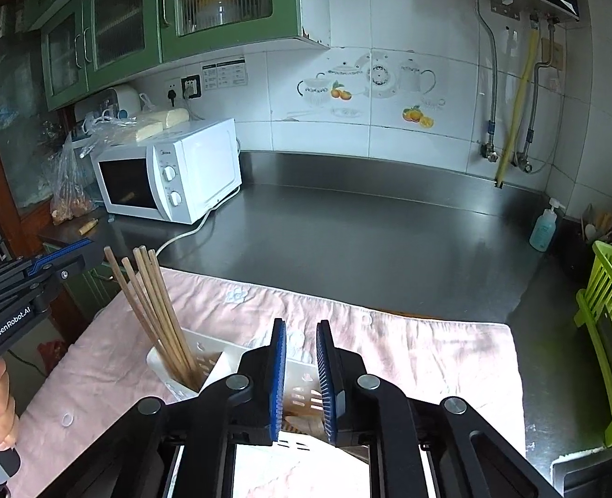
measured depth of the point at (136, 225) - 79.7 centimeters.
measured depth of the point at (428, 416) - 6.6 centimeters.
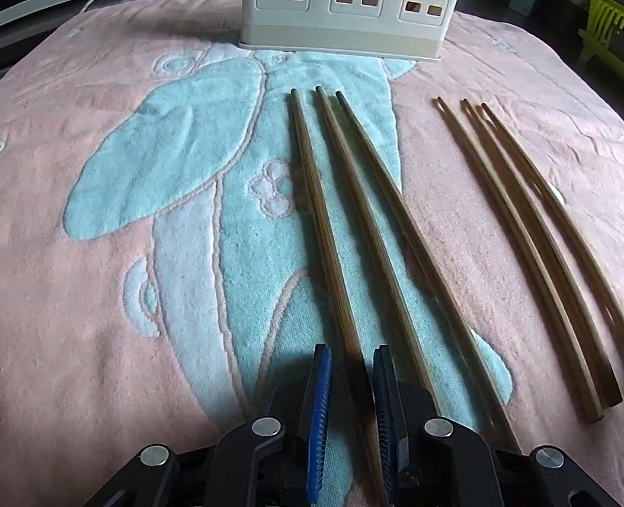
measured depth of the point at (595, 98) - 35.2 centimeters.
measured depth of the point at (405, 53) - 29.5 centimeters.
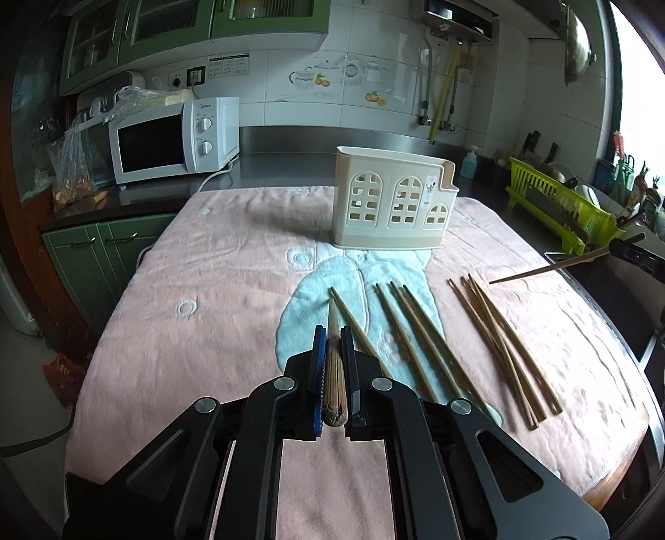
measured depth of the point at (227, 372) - 20.3 centimeters.
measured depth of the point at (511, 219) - 66.1 centimeters.
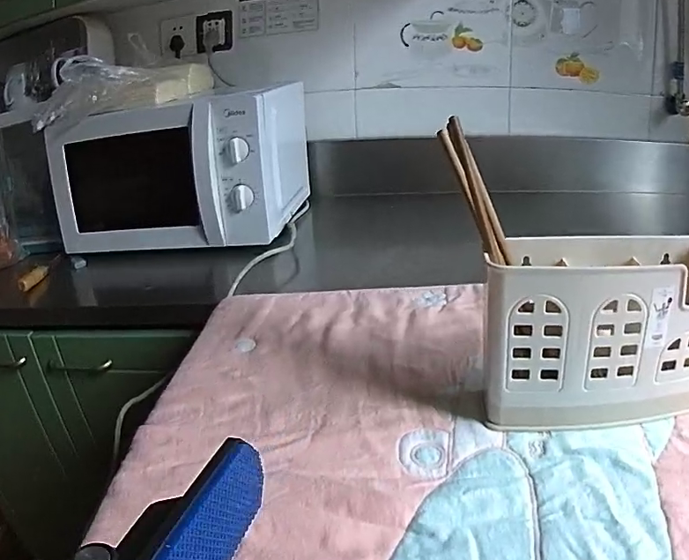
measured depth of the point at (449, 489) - 35.8 centimeters.
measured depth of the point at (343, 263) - 80.6 centimeters.
